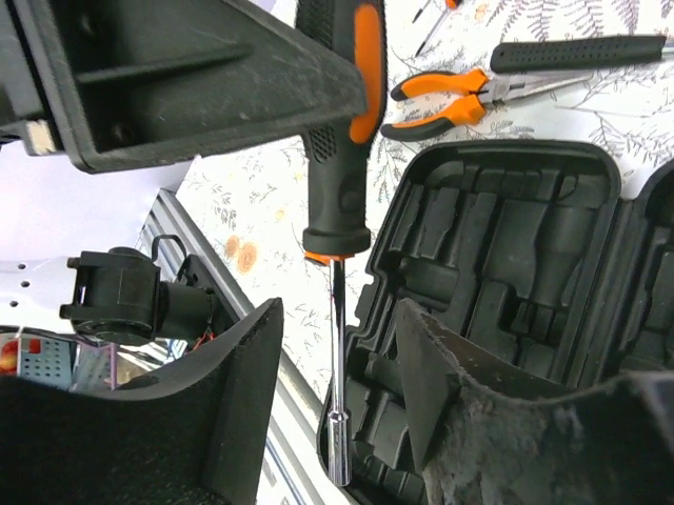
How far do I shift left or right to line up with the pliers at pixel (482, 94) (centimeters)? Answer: That's 10.4 centimeters right.
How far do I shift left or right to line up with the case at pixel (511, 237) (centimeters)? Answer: That's 10.7 centimeters right.
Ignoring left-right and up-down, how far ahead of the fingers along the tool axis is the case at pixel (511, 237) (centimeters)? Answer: Roughly 9.4 centimeters.
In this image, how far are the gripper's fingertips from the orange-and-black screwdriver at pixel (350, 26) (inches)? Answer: approx 3.6 inches
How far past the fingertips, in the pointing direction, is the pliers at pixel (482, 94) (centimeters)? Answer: 20.4 centimeters.
